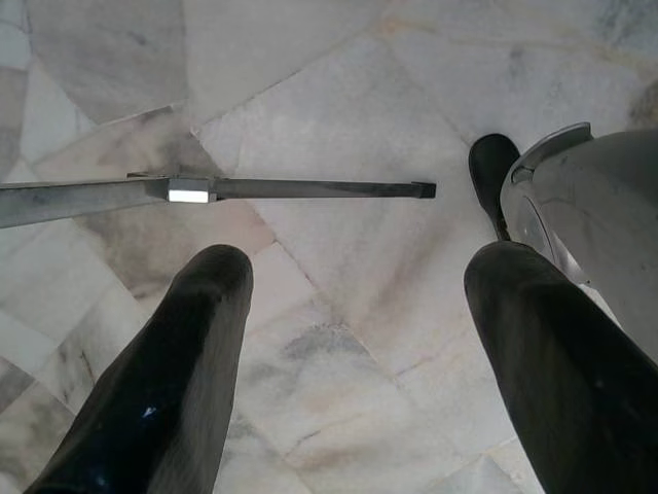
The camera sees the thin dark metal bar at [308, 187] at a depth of 459 mm.
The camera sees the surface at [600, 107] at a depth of 532 mm.
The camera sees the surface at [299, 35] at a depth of 599 mm.
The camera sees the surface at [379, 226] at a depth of 624 mm.
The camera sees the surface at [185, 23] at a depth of 635 mm.
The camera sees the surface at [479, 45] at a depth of 549 mm.
